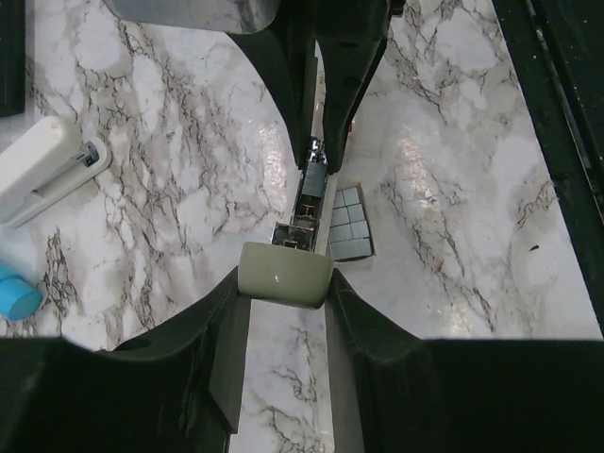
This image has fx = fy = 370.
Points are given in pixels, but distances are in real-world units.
**Straight-line distance, pixel (322, 386) to pixel (529, 20)?**
31.8 centimeters

**How far does the grey block at (356, 227) lie from the point of view of this shot?**
26.1 centimeters

**Estimate how far the grey block at (356, 227) lies from pixel (263, 35) in the physical scene.**
15.3 centimeters

**What's the distance to pixel (169, 129) from the camera position?**
30.1 centimeters

**I'm checking: pixel (576, 320) further than 10 centimeters from the camera? Answer yes or no.**
yes

**Looking at this photo, what's the depth of pixel (322, 386)?**
24.9 centimeters

